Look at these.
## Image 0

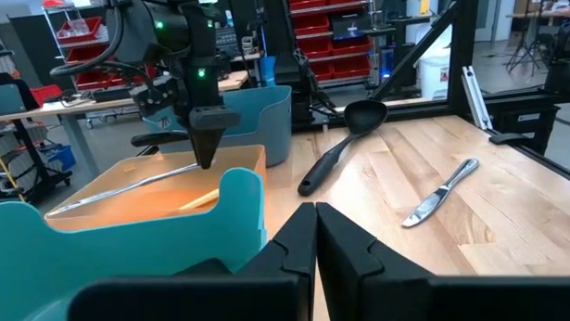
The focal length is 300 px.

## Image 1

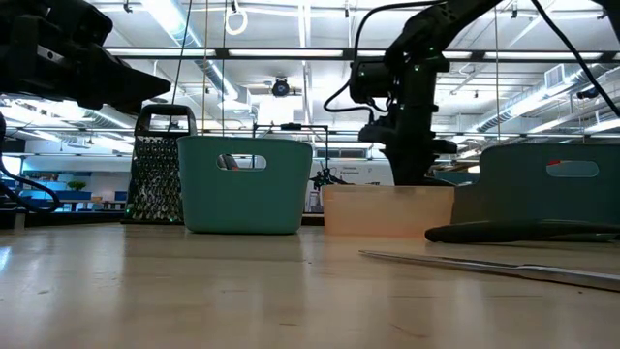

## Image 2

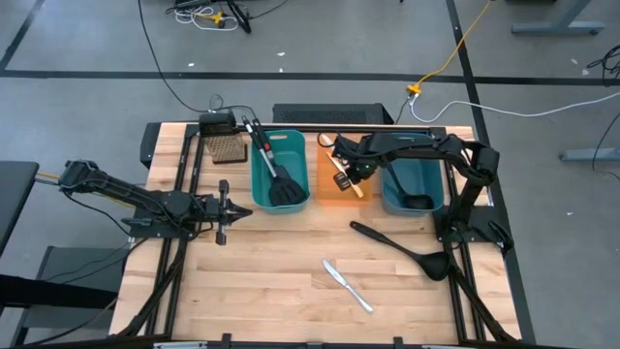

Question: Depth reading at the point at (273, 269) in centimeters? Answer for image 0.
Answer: 6.1 cm.

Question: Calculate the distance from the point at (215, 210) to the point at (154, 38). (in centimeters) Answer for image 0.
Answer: 18.7 cm.

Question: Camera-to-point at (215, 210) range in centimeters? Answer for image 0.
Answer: 30.1 cm.

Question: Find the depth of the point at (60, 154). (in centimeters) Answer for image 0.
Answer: 283.7 cm.

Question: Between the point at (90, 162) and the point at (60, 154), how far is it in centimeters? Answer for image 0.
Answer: 50.3 cm.

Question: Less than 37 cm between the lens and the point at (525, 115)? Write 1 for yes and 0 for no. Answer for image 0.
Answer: 0

